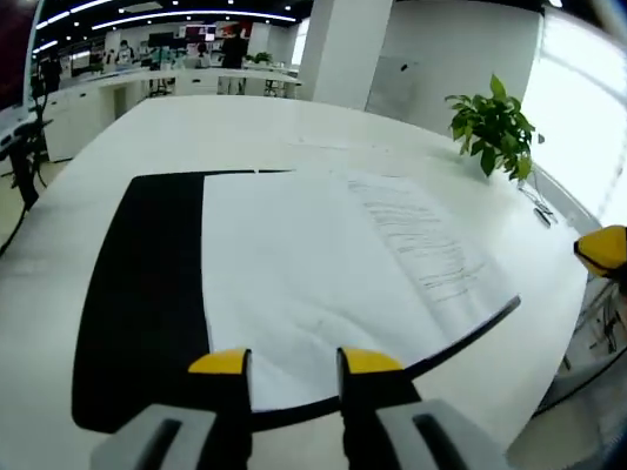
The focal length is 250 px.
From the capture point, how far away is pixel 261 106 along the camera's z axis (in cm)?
73.8

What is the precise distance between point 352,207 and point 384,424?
0.272 meters

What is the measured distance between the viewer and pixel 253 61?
14.111 feet

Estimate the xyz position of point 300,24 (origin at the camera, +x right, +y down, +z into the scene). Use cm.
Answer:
(-21.2, -570.3, 488.3)

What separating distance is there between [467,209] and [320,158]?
0.317 m

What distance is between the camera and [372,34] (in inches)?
83.01

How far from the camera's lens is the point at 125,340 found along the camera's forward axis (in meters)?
0.127

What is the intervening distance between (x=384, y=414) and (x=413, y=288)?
177mm

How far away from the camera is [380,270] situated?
0.231 metres

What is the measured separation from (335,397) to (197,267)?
0.499 ft

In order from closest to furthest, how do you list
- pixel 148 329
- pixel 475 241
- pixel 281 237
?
pixel 148 329
pixel 281 237
pixel 475 241

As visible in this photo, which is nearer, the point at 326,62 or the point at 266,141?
the point at 266,141

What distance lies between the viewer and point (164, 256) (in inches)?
7.63

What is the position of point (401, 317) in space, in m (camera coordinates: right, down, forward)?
(0.075, 0.069, 0.192)

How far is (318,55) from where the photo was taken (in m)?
2.208

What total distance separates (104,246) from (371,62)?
124.04 inches

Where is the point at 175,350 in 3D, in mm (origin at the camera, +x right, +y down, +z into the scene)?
(-92, 79, 136)

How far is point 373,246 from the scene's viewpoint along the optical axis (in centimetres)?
25.8

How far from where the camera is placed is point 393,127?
93.1 cm

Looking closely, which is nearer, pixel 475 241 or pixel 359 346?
pixel 359 346

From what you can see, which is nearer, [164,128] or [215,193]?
[215,193]

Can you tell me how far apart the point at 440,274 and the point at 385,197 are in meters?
0.148

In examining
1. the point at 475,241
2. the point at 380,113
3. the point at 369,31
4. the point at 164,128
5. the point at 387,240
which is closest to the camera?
the point at 387,240
